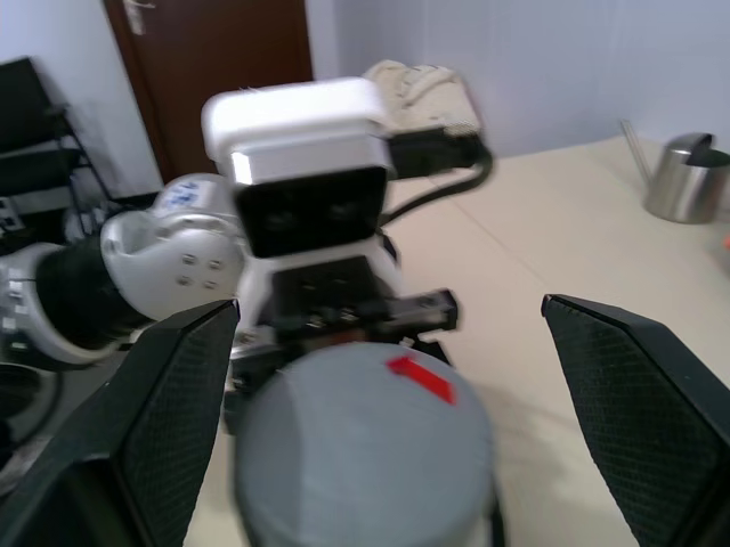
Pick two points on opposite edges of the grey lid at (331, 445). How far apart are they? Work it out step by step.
True size ≈ 4.9 cm
Edges: (236, 445), (492, 445)
Size in pixels = 492 - 236 = 256 px
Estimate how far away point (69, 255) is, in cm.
22.2
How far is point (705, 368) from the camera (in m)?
0.07
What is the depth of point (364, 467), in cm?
7.7
